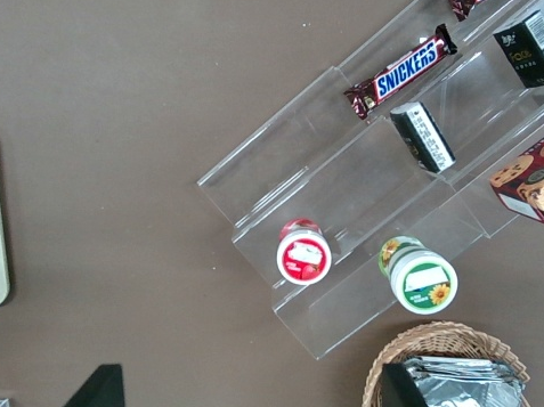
- How far is it from point [61, 131] over to point [222, 111], in centimetres? Round it.
- Roughly 20 cm.
- Find the depth of point [392, 368]. In centimetres, please. Round it.
- Roughly 13 cm.
- What distance is point [222, 111] from the camera at, in centimetres? Round it.
- Roughly 57 cm.
- how far apart point [118, 120] and point [392, 368]
In centimetres, please. Round it.
- Roughly 52 cm.
